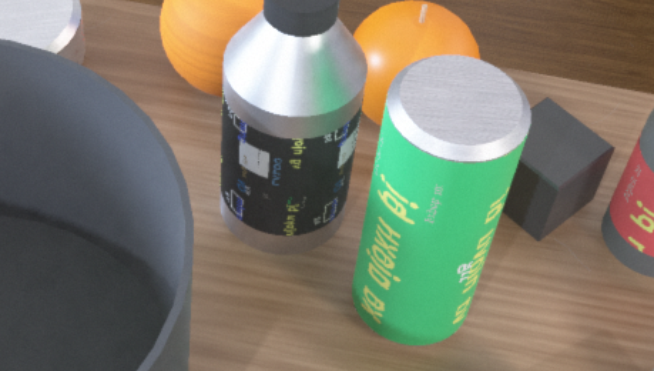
In this photo, of the point at (171, 159) and the block at (554, 170), the one closer to the camera is the point at (171, 159).
Looking through the camera, the point at (292, 330) is about 50.0 cm away.
Relative to the camera, the point at (456, 99) sits at a depth of 41.1 cm.
The distance of the point at (150, 311) from the point at (171, 159) is about 11.2 cm.
The depth of the point at (304, 251) is 52.6 cm.
The point at (235, 157) appears at a camera distance of 48.6 cm.
